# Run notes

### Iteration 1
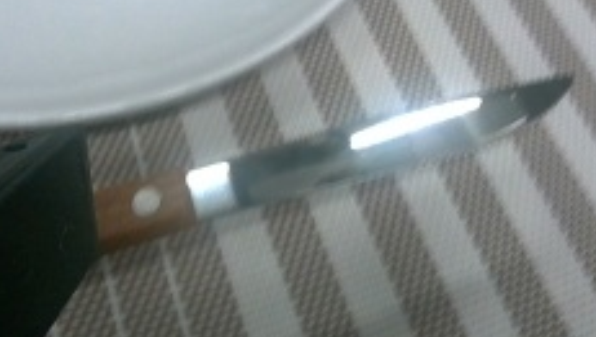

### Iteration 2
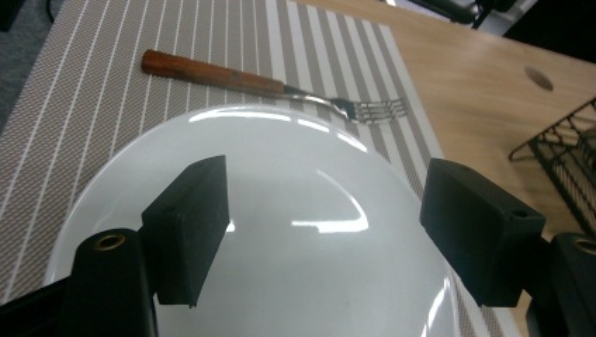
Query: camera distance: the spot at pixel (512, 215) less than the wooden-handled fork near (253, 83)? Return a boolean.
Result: true
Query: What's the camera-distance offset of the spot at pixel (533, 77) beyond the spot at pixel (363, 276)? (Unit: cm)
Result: around 24.0cm
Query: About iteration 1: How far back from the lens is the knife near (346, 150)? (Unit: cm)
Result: around 13.5cm
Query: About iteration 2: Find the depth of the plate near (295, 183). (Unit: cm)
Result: around 19.7cm
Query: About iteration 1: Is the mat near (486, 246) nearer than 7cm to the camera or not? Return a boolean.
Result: false
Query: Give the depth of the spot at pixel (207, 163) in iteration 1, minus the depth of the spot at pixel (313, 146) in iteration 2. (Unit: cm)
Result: -7.3cm
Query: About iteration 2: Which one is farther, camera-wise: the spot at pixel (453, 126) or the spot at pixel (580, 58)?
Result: the spot at pixel (580, 58)
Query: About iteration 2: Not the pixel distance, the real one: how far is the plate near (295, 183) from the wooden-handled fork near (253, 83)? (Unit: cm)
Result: around 8.2cm
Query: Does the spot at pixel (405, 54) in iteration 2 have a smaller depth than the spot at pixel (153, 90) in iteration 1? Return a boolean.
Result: false
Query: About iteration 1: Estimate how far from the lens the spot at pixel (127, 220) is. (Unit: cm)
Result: around 11.9cm
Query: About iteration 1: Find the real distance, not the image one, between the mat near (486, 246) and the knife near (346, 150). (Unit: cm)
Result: around 4.0cm
